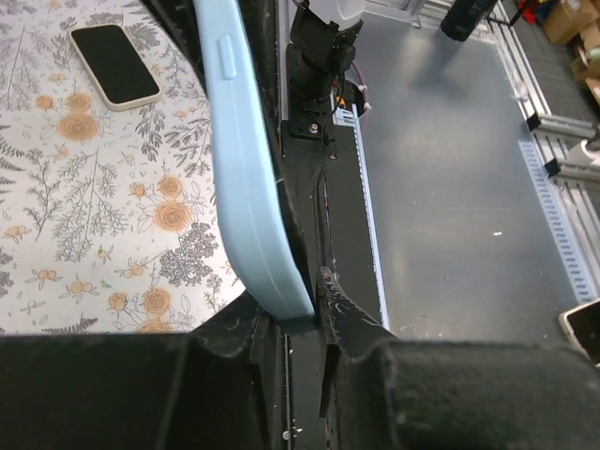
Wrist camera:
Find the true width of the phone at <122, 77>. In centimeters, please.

Close to 7.6 cm.

